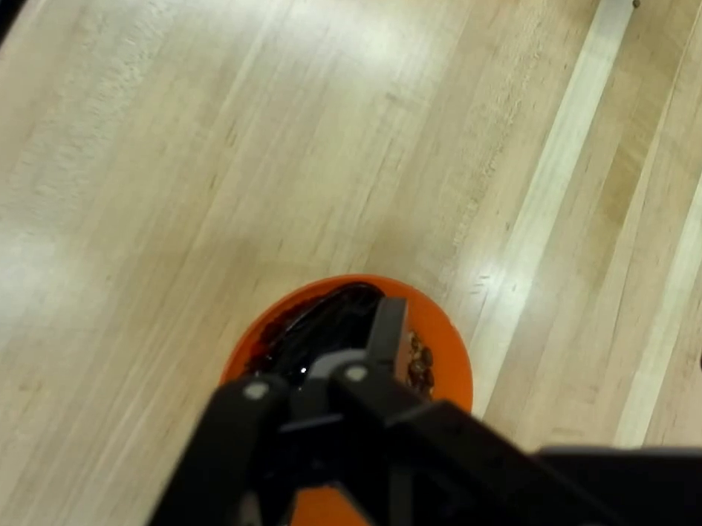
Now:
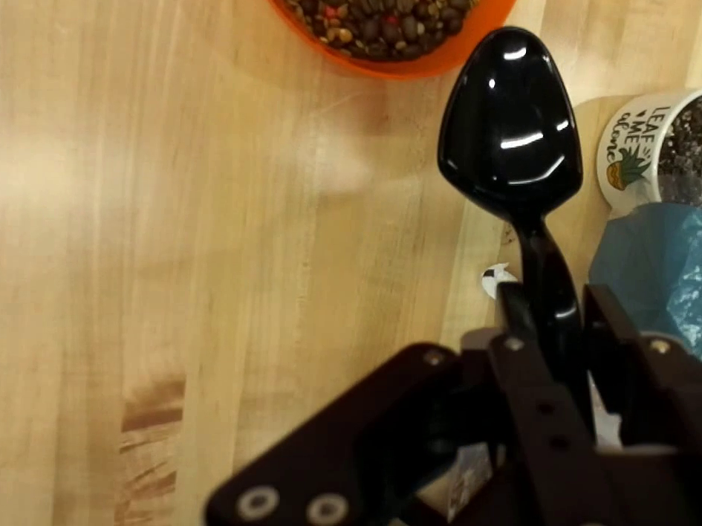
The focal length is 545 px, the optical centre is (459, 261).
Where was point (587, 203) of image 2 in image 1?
out of view
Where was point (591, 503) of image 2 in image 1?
on the gripper
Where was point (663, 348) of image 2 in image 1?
on the gripper
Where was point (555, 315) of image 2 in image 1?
moved
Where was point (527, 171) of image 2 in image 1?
out of view
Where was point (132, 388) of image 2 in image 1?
out of view
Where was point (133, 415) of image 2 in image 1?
out of view
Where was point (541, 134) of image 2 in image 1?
out of view
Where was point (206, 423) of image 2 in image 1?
out of view
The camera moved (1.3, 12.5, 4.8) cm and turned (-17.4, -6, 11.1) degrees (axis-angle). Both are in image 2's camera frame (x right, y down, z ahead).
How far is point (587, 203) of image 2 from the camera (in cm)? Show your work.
In image 1: out of view, so can't triangulate
Depth by eye ≈ 33.0 cm
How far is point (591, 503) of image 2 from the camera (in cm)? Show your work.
In image 1: it moves with the camera, so can't triangulate
Depth by eye ≈ 7.2 cm
